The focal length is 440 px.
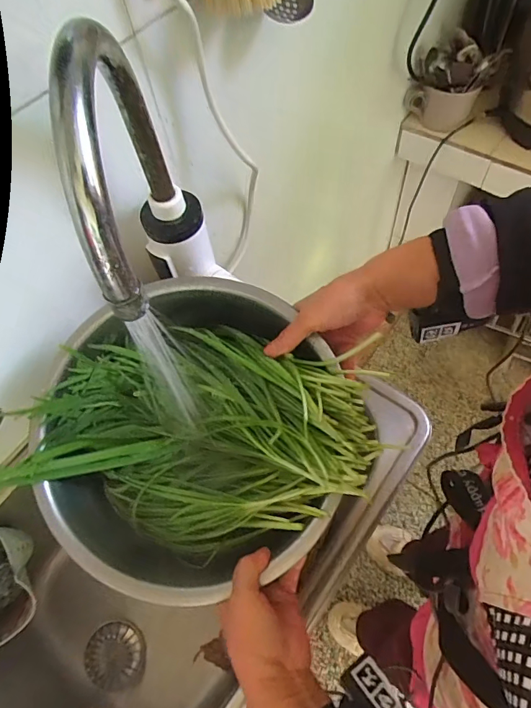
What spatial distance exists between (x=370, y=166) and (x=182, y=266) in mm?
1002

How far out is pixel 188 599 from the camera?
36.0 centimetres

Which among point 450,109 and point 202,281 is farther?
point 450,109

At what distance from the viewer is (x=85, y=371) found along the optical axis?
1.429 feet

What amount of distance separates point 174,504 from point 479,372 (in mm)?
1237

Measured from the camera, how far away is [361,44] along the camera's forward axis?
0.93m

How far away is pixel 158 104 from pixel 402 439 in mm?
441

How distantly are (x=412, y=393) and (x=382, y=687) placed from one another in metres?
1.17

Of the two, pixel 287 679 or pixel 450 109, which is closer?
pixel 287 679

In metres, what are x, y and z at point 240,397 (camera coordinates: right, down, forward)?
(-0.024, 0.041, 0.410)

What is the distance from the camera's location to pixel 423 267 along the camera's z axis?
1.205ft

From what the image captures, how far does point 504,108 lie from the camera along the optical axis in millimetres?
894

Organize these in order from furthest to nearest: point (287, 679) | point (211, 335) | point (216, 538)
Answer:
point (211, 335) > point (216, 538) > point (287, 679)

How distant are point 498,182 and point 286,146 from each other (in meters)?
0.57

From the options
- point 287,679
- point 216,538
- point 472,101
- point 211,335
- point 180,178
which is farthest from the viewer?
point 472,101

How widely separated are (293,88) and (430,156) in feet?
1.21

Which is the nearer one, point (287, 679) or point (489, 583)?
point (489, 583)

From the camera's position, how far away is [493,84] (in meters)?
0.87

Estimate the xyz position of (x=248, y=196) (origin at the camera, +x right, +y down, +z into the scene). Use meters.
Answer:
(-0.024, -0.225, 0.623)

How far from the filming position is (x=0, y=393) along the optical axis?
47.5 centimetres

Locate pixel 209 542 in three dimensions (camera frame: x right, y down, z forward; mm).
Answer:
(-52, 175, 407)

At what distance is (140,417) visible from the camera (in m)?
0.47

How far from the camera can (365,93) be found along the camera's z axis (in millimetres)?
1065
